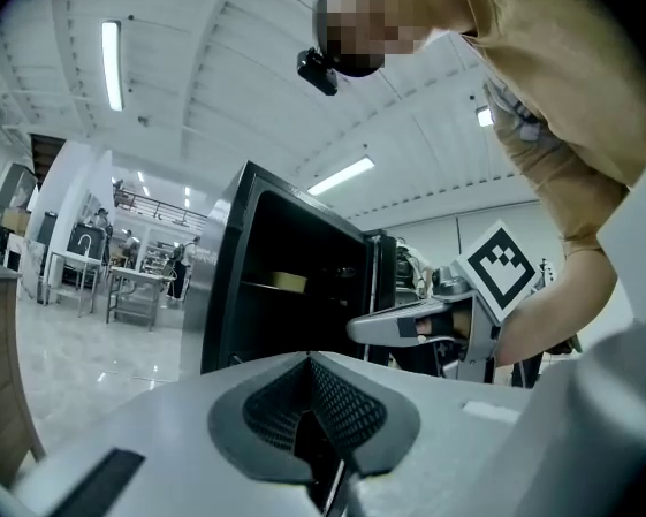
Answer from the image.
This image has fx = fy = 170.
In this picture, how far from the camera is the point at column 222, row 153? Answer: Approximately 7.8 feet.
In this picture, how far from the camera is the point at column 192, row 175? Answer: Approximately 8.4 feet.
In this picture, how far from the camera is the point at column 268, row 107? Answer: Approximately 5.3 feet.
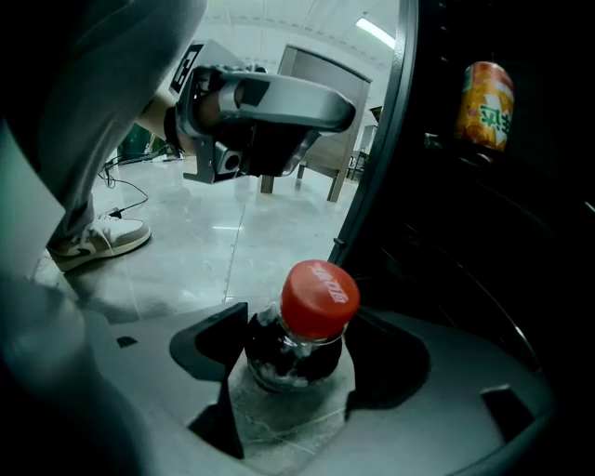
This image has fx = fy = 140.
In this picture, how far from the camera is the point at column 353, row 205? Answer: Approximately 0.6 feet.
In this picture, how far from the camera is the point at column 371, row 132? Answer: Approximately 11.8 feet.
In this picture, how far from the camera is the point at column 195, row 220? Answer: Approximately 1.2 feet.
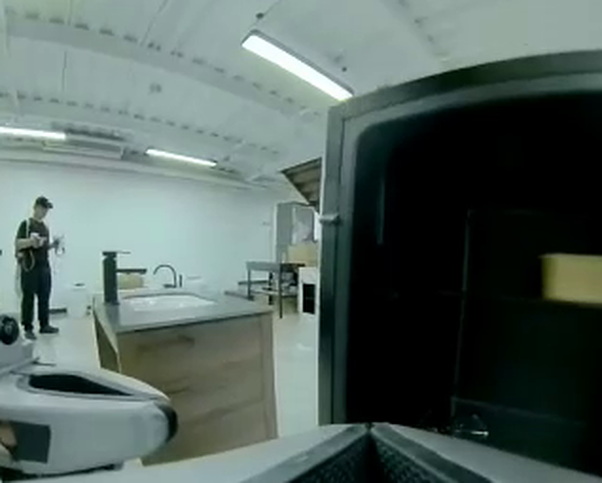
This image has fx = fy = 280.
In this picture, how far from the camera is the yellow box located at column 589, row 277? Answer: Approximately 0.6 feet.
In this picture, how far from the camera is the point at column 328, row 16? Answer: Approximately 6.9 feet.
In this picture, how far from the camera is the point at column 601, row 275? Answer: Approximately 0.6 feet.
